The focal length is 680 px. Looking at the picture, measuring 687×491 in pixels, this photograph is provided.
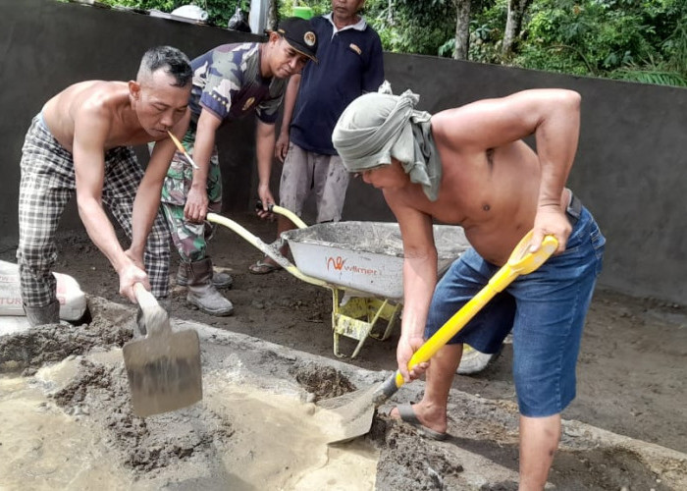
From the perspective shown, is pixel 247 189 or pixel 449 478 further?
pixel 247 189

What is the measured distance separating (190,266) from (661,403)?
9.69 ft

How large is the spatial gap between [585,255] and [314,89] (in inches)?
124

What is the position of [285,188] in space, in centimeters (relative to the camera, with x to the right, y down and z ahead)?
(-43, -42, 492)

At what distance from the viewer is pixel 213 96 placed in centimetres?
399

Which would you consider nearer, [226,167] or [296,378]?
[296,378]

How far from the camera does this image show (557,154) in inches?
80.0

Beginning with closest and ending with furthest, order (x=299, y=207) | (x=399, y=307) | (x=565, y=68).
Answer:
(x=399, y=307)
(x=299, y=207)
(x=565, y=68)

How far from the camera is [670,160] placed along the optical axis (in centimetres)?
502

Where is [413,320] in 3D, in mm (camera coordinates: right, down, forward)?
(249, 266, 2398)

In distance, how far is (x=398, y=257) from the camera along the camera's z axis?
341 centimetres

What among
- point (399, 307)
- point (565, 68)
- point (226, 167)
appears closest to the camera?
point (399, 307)

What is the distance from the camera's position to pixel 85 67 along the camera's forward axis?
522 centimetres

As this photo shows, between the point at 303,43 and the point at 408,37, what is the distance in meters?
9.05

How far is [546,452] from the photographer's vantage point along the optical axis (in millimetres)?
2209

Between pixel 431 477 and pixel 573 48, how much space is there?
8.57 m

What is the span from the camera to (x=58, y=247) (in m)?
5.24

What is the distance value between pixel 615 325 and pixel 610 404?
4.25 feet

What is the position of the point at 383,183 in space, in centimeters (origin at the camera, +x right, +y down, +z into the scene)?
(13, -20, 214)

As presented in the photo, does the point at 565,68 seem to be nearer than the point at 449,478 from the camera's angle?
No

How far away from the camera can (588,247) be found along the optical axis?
2.25 metres

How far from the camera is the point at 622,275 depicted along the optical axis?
5.31 m

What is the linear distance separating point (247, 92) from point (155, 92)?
1.54 meters
